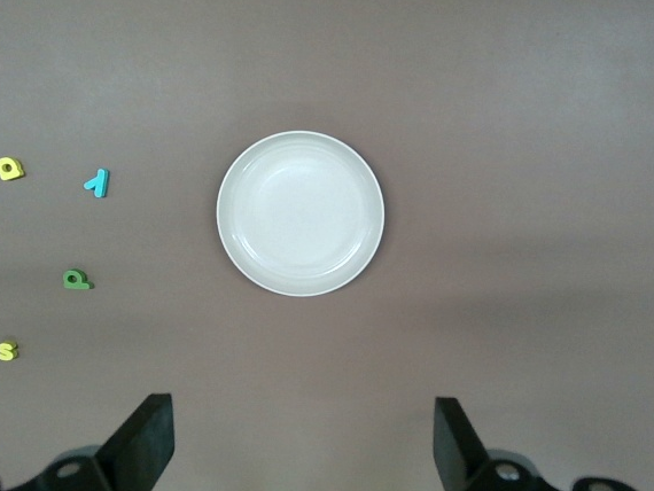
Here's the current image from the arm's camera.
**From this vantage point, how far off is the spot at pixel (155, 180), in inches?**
21.5 inches

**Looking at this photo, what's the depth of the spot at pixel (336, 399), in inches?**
23.9 inches

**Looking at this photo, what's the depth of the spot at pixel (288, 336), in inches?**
23.2 inches

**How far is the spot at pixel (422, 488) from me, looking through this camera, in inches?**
25.1 inches

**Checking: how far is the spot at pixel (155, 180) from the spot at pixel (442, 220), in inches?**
14.1 inches

